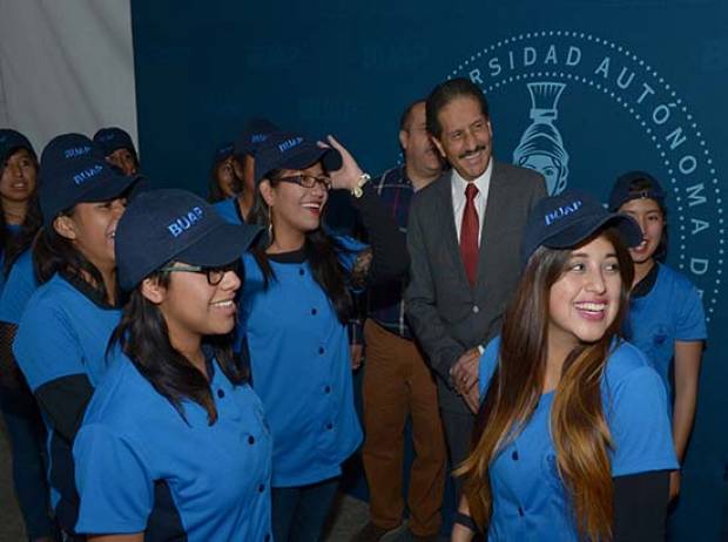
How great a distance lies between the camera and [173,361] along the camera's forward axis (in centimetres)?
172

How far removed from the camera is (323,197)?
2.68m

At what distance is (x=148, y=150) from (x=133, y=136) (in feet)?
0.47

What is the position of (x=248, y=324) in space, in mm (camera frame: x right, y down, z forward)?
(-356, 164, 2564)

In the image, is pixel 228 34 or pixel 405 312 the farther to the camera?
pixel 228 34

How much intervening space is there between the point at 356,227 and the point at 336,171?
1011 millimetres

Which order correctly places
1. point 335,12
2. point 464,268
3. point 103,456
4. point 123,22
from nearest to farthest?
point 103,456 < point 464,268 < point 335,12 < point 123,22

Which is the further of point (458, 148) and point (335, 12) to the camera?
point (335, 12)

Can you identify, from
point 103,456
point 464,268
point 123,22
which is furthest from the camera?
point 123,22

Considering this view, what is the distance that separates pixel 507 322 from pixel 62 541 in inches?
93.4

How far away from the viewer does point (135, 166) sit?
14.6 ft

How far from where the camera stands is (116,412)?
1.61m

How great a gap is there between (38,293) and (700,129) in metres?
2.19

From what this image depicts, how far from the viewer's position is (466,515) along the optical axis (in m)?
1.97

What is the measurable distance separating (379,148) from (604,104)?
3.53 ft

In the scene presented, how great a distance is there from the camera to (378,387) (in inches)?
141

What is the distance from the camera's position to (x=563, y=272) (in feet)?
5.47

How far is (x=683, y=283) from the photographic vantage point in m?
2.74

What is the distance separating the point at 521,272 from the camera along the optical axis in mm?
1725

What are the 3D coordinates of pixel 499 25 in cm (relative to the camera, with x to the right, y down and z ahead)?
(53, -96, 327)

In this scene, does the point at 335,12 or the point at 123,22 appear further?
the point at 123,22

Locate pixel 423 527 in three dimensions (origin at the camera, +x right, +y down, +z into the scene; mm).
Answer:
(260, 1125, 3654)

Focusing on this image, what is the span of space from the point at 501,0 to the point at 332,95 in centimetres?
94
